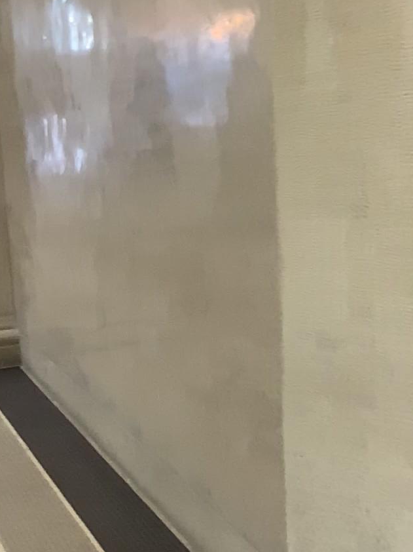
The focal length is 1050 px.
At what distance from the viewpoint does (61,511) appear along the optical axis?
12.5ft

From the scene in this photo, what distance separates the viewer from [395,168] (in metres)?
1.78

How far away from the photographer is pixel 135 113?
354 centimetres

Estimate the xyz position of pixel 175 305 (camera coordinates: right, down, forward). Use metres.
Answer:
(-0.10, 0.10, 3.37)

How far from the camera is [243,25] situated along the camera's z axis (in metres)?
2.71

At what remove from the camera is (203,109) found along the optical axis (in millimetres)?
2990

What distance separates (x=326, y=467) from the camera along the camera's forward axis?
2.14 m

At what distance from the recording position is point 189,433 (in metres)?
3.37

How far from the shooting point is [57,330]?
4.92m

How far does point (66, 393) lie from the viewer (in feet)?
15.9
